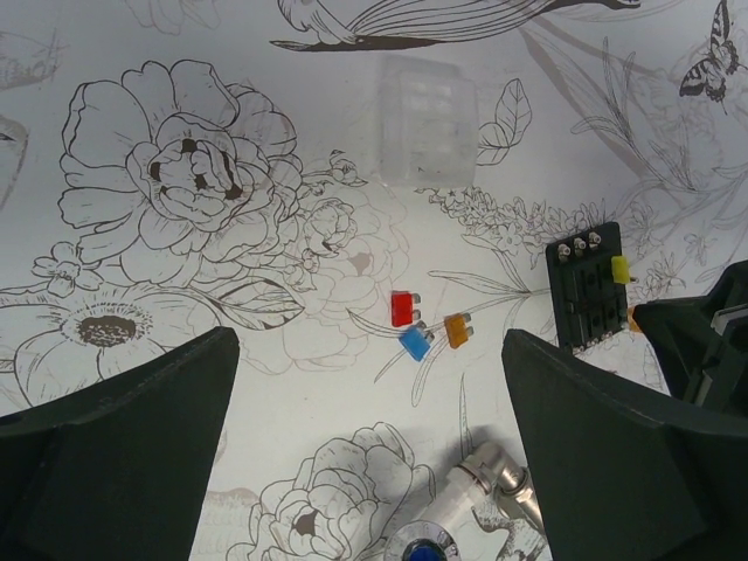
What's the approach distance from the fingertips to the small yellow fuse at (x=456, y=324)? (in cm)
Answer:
8.2cm
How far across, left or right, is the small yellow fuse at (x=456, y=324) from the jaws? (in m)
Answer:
Right by 0.058m
